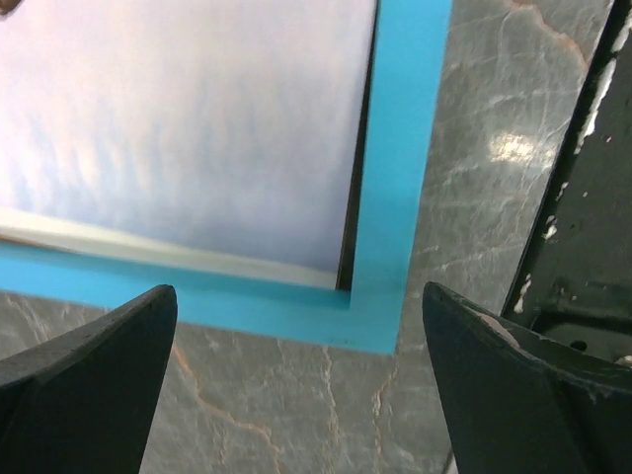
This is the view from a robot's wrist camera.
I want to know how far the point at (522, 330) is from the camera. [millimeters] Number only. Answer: 101
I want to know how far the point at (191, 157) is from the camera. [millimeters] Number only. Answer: 180
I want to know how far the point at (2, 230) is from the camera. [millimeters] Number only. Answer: 213
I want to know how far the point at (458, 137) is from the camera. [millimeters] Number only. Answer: 159
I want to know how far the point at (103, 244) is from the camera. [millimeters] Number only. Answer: 205
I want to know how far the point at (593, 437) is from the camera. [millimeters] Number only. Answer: 62
